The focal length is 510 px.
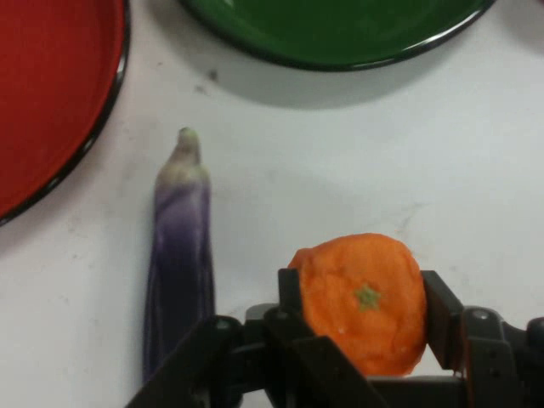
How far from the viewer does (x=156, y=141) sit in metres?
0.301

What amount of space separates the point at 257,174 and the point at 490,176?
0.426ft

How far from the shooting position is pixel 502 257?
0.280 meters

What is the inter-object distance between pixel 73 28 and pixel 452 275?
0.858 feet

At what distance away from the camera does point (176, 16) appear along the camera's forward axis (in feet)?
1.031

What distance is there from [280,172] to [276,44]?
0.073 m

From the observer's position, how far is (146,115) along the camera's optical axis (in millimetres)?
304

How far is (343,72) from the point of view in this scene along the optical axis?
0.303m

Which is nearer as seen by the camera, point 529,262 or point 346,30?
point 529,262

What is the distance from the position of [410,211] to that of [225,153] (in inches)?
4.31

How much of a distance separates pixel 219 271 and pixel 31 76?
162 millimetres

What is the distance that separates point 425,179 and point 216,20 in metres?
0.145

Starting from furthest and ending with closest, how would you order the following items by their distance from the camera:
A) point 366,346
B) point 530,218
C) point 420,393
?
point 530,218
point 366,346
point 420,393

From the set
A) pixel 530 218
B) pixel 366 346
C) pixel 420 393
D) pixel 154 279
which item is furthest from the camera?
pixel 530 218

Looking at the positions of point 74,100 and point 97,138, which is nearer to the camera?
point 97,138

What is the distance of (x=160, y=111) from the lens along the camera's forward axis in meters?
0.304

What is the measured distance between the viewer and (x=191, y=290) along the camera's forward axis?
10.03 inches

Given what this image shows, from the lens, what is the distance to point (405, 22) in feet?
0.991

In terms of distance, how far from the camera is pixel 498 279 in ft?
0.913

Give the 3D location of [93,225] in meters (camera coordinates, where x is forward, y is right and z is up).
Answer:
(0.294, -0.102, -0.013)

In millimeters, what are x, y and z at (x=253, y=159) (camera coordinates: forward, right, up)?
(296, -11, 25)

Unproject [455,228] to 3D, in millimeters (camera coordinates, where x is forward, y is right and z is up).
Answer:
(284, 100, -14)

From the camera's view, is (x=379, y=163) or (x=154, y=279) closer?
(x=154, y=279)
